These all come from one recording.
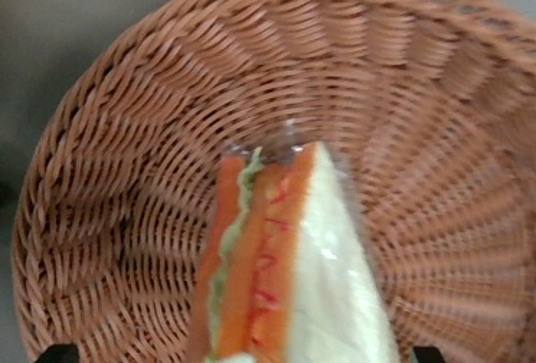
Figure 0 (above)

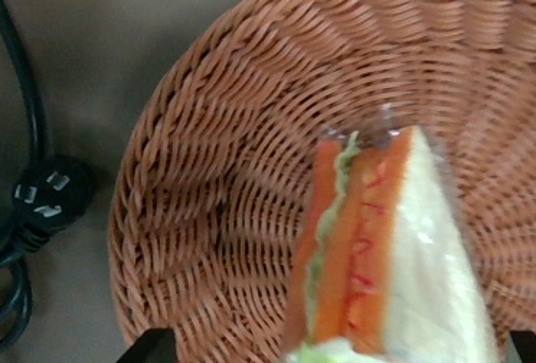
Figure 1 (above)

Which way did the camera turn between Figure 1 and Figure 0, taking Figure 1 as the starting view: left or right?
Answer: Right
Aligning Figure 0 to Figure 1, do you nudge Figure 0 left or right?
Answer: Right
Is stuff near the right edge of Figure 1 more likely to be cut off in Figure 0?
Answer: No
